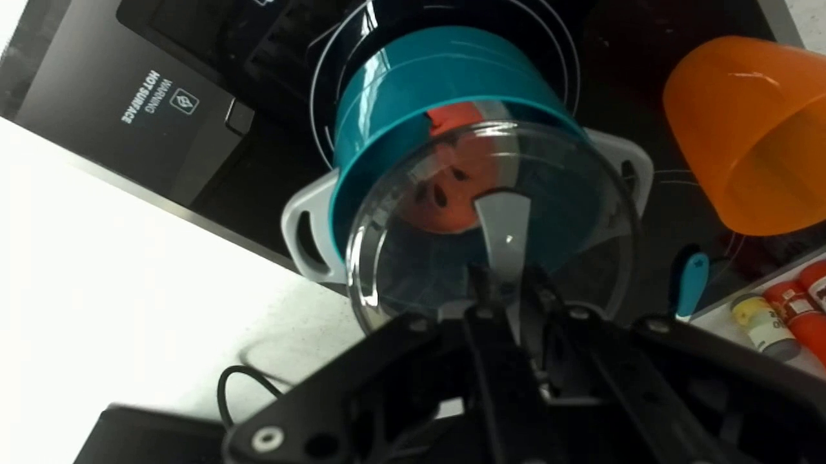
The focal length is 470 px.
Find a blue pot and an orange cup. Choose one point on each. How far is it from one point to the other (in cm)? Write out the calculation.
Blue pot: pixel (446, 71), depth ~ 17.4 cm
Orange cup: pixel (728, 116), depth ~ 20.4 cm
Gap across the image ~ 12.4 cm
Depth gap = 20.4 - 17.4 = 3.0 cm
Straight-line distance = sqrt(gap across the image**2 + depth gap**2) = sqrt(12.4**2 + 3.0**2) = 12.8 cm
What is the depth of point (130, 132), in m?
0.24
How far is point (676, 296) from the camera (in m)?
0.39
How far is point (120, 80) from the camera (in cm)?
22.4
